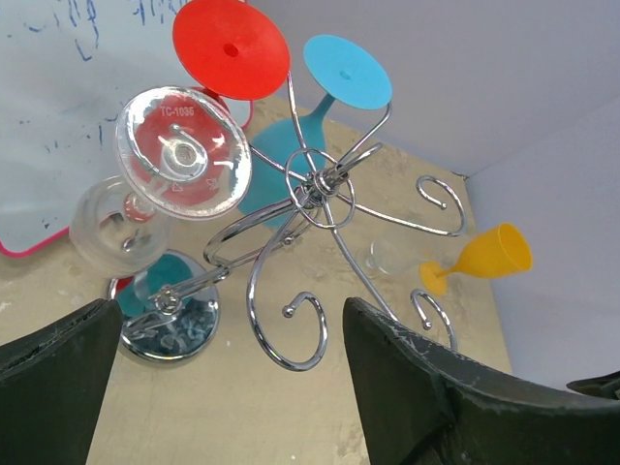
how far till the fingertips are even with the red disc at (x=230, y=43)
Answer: 17.8 centimetres
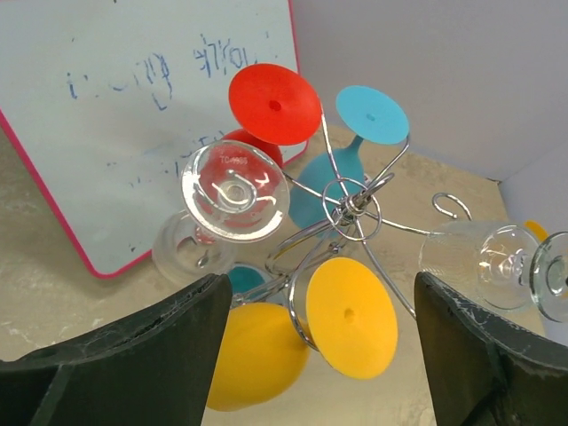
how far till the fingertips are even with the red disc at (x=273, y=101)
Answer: 18.8 centimetres
